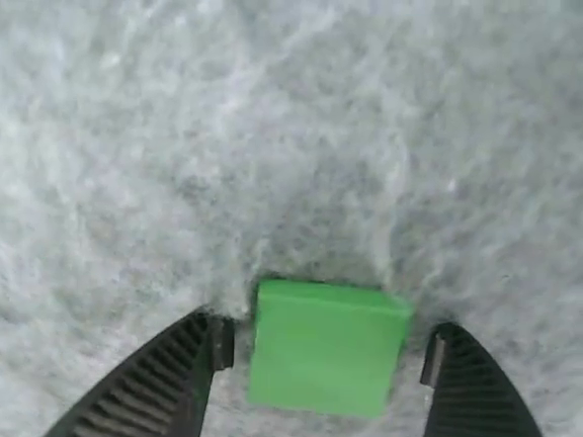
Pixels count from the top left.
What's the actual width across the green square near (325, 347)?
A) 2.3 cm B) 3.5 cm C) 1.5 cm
B
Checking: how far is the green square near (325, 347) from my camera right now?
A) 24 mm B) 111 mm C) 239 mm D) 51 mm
B
